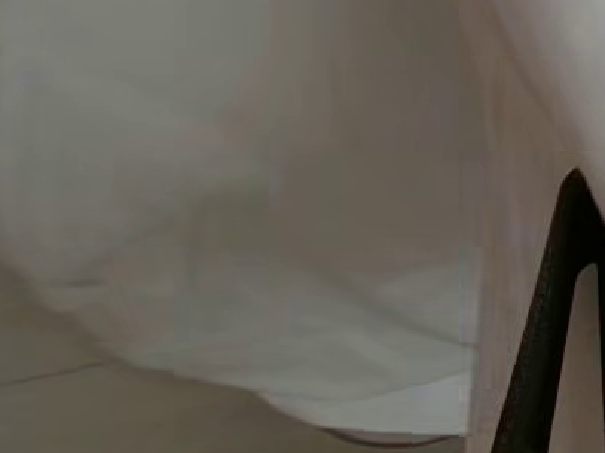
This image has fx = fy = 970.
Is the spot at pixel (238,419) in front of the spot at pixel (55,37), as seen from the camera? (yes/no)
no

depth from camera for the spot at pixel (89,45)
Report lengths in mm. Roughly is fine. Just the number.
341

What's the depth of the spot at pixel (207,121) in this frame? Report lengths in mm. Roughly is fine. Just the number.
337

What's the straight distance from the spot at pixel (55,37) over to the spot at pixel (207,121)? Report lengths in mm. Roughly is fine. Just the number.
54

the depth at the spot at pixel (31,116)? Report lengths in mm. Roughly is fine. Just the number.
343

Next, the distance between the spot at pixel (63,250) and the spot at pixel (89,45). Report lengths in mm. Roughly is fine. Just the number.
72

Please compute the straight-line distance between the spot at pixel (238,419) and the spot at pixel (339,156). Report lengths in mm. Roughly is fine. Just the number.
539

